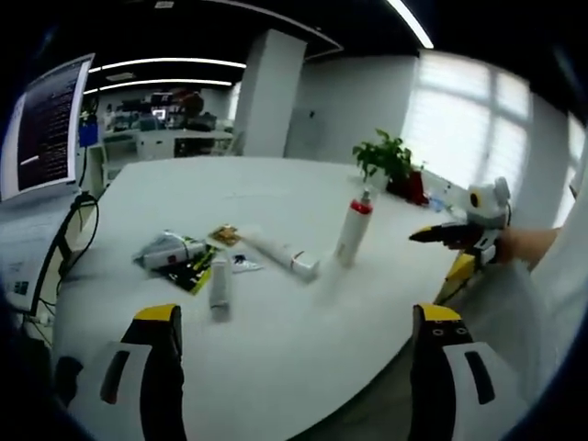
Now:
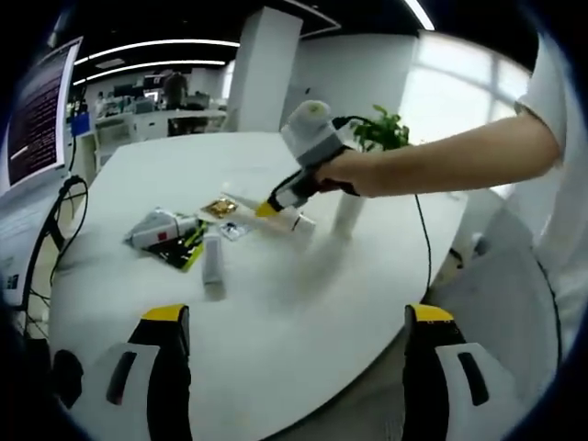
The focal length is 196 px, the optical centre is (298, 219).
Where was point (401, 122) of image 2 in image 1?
[404, 145]
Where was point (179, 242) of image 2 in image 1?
[188, 265]
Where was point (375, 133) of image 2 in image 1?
[377, 157]
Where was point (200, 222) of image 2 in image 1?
[208, 247]
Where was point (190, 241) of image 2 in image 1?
[199, 265]
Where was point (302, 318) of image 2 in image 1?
[306, 340]
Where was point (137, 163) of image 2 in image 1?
[145, 182]
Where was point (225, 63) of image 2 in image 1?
[232, 84]
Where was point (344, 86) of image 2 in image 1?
[347, 110]
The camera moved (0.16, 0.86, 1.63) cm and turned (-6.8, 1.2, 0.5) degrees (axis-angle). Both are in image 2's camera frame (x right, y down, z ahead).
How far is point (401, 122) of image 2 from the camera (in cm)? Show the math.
In image 1: (404, 145)
Lens distortion: too large to triangulate
Depth ≈ 209.2 cm
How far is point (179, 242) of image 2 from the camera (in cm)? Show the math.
In image 1: (188, 265)
Lens distortion: too large to triangulate
Depth ≈ 27.7 cm
